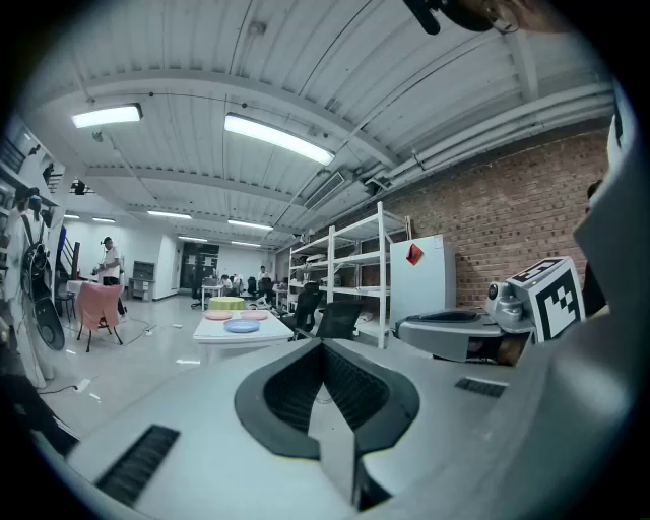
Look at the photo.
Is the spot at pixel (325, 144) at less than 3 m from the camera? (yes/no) Yes
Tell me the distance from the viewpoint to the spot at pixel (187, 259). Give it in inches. Close to 201.5 in.
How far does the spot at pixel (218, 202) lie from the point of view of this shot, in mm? 3292 mm, roughly.
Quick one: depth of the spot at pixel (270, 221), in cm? The camera is 466.7 cm from the spot at pixel (270, 221).
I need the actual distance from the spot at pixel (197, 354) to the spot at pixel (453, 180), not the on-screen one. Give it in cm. roughly 407.0 cm
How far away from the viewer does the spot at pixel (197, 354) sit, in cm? 156.5 cm.
